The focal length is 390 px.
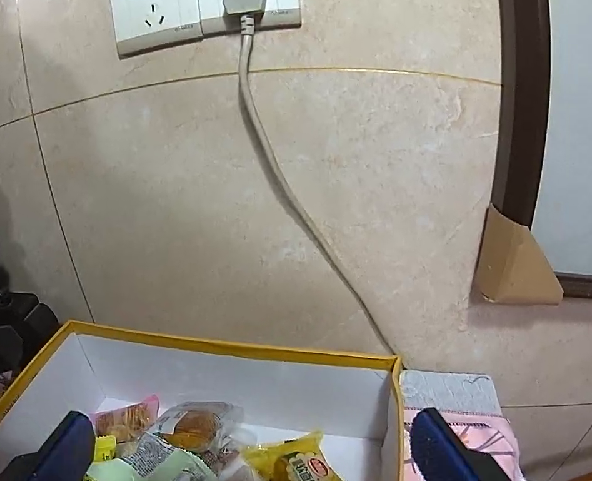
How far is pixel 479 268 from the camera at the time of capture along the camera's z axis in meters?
0.35

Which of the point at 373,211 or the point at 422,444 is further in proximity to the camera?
the point at 373,211

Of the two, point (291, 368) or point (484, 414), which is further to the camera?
point (484, 414)

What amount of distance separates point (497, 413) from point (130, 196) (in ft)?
1.53

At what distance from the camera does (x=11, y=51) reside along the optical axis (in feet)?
1.02

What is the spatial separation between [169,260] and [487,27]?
39.9 centimetres

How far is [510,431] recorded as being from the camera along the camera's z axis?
331 mm

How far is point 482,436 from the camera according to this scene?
0.32m

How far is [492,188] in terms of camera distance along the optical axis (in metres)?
0.33

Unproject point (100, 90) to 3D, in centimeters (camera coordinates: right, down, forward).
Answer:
(-18.7, -15.9, 33.0)

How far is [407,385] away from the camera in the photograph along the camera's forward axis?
0.41m

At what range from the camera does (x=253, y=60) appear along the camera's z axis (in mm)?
309

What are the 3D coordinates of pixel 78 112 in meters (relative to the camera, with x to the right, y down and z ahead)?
(-0.220, -0.144, 0.341)

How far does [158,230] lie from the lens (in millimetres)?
395

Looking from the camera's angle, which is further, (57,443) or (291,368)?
(291,368)

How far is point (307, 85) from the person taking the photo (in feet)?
1.03

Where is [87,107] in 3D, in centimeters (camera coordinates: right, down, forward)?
(-20.6, -14.5, 33.9)

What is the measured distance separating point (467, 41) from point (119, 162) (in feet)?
1.15

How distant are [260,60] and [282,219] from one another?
0.502 feet

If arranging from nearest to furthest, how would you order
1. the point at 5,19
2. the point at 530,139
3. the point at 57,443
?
1. the point at 57,443
2. the point at 530,139
3. the point at 5,19

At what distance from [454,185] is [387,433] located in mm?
231

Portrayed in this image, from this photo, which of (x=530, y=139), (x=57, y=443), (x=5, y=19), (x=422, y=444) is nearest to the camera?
(x=57, y=443)

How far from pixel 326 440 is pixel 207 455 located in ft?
0.38
